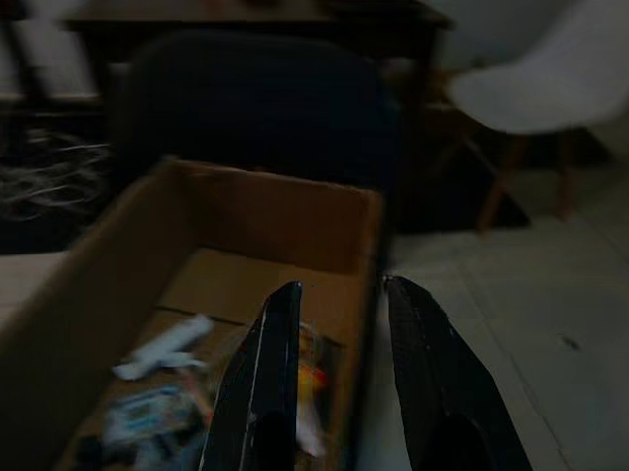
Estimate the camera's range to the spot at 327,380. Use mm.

483 mm

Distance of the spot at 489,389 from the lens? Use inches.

2.9 in

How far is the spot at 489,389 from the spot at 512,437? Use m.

0.010 m

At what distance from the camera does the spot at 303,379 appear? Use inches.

17.4 in

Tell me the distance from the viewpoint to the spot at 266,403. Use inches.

2.7 in

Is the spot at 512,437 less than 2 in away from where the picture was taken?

No

